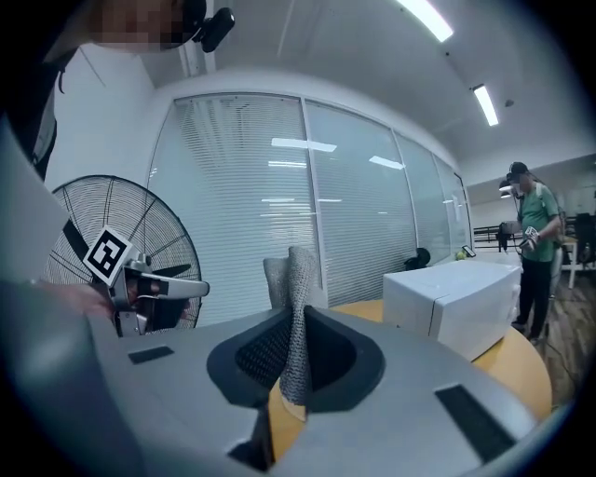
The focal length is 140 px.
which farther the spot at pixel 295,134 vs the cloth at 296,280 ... the spot at pixel 295,134
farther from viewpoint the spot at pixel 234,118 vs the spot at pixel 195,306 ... the spot at pixel 234,118
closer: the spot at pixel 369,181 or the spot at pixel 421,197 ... the spot at pixel 369,181
